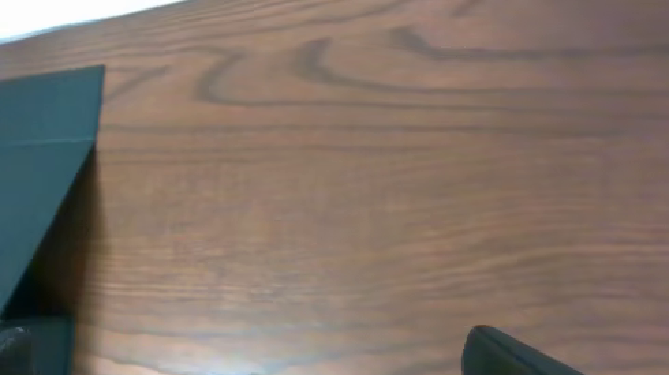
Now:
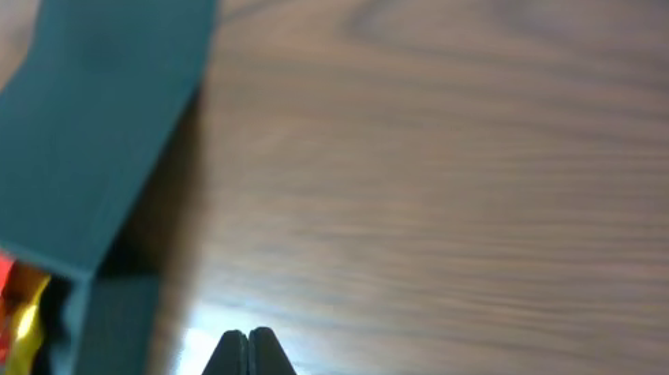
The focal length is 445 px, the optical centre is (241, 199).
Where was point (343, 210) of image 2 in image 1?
[209, 236]
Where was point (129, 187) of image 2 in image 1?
[31, 241]
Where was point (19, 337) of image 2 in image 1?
out of view
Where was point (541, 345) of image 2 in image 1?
[366, 319]
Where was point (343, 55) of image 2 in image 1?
[196, 113]
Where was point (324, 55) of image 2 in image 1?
[183, 115]
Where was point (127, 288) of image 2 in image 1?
[38, 329]
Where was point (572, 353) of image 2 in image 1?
[389, 321]
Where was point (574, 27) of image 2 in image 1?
[351, 70]
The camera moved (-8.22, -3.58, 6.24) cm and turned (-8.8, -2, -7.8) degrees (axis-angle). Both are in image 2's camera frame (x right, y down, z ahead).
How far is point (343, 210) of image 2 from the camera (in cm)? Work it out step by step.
In image 1: (209, 236)
Lens distortion: small
Without the rotation = (209, 236) rotated by (8.8, 2, 7.8) degrees = (225, 164)
Parallax in x = 225 - 343 = -118 px
Pixels from centre = 225 - 241 = -16 px
Depth = (focal length × move right - pixels from centre × move ahead) / parallax = (445 × (-8.22) - (-16) × 6.24) / (-118) = (-3657.9 - (-99.84)) / (-118) = -3558.06 / (-118) = 30.2 cm
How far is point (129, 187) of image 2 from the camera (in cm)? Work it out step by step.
In image 1: (31, 241)
Lens distortion: small
Without the rotation = (31, 241) rotated by (8.8, 2, 7.8) degrees = (50, 145)
Parallax in x = 50 - 129 = -79 px
Pixels from centre = 50 - 241 = -191 px
Depth = (focal length × move right - pixels from centre × move ahead) / parallax = (445 × (-8.22) - (-191) × 6.24) / (-79) = (-3657.9 - (-1191.84)) / (-79) = -2466.06 / (-79) = 31.2 cm
